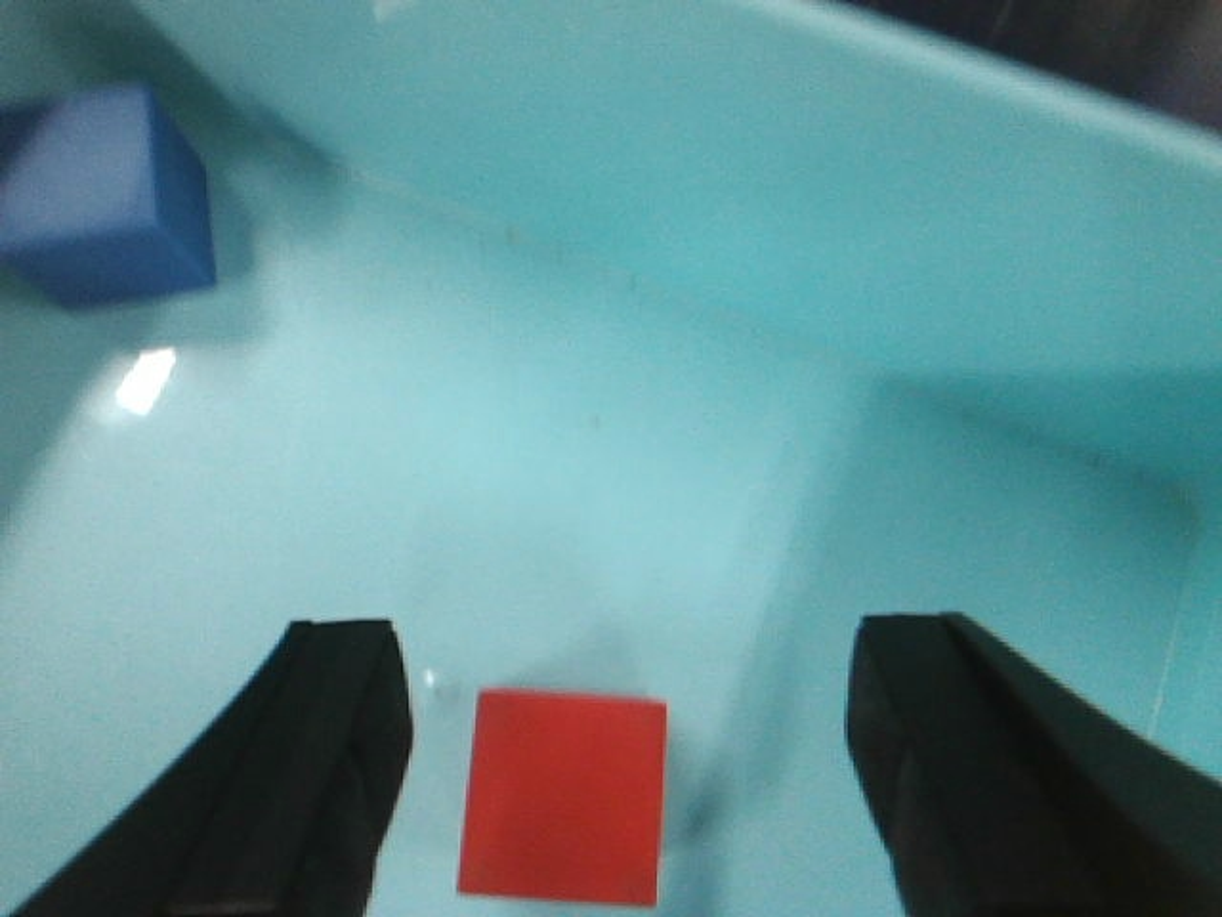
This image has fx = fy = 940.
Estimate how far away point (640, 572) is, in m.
0.222
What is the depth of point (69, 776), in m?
0.205
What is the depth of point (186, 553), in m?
0.217
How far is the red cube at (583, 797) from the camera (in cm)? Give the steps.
Actual size ≈ 3.5 cm
Endpoints: (469, 789), (661, 804)
Size in pixels = √((661 − 469)² + (804 − 789)²) = 193 px
Depth = focal length × actual size ÷ size in pixels = 940 × 3.5 ÷ 193 = 17.0 cm
